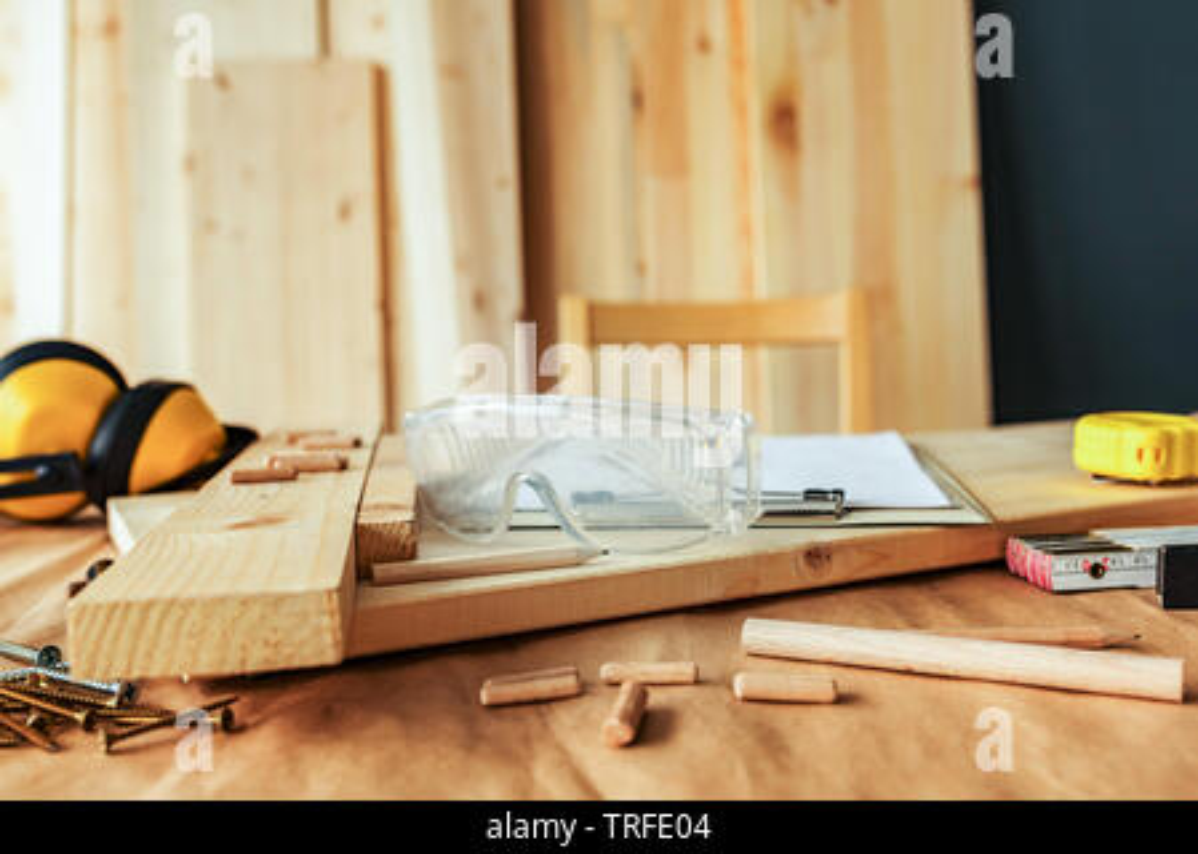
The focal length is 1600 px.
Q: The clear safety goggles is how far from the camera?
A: 79.3 cm.
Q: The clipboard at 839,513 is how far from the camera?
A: 79.4 cm.
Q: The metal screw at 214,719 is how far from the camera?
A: 61.7 cm.
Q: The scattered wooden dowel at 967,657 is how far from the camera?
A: 63.3 cm.
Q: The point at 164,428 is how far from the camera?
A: 96.2 cm.
